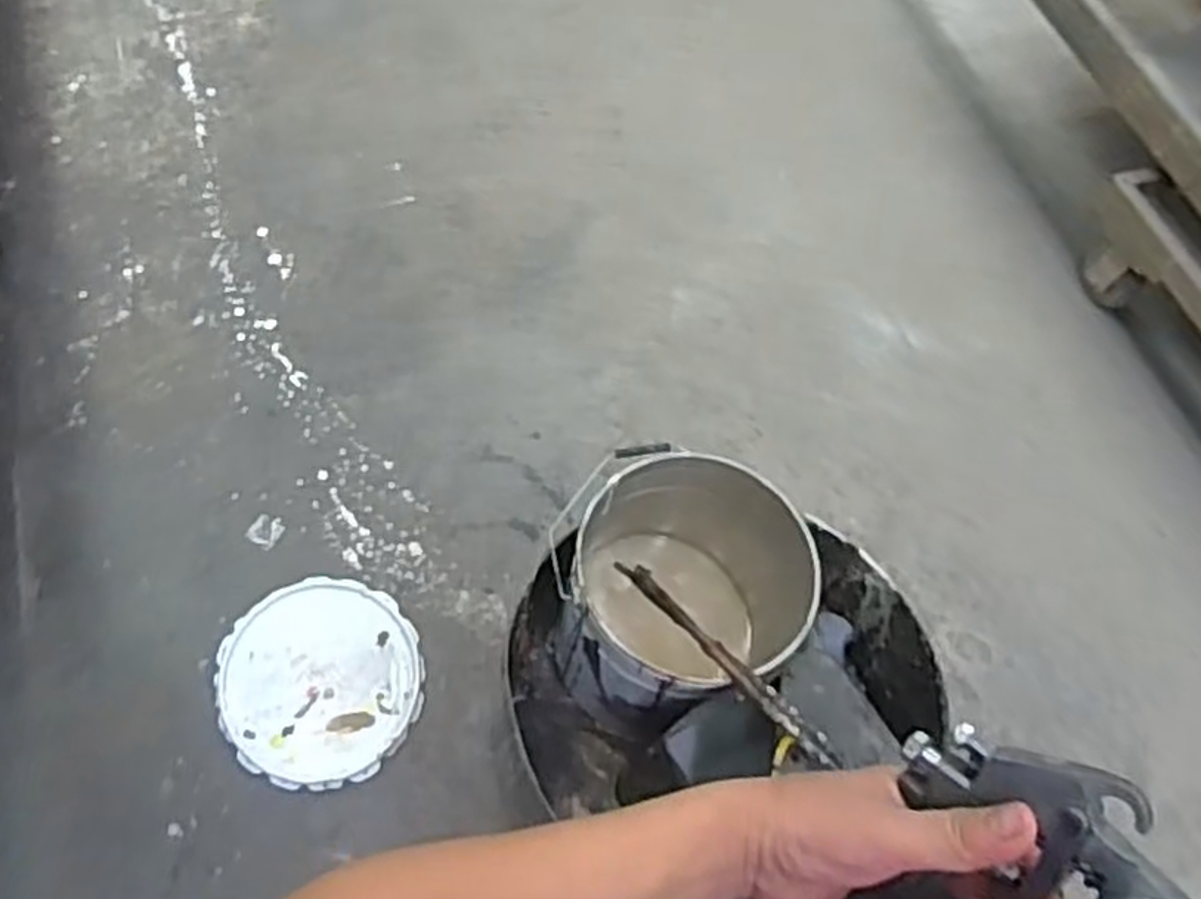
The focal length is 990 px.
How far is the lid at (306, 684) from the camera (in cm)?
150.7
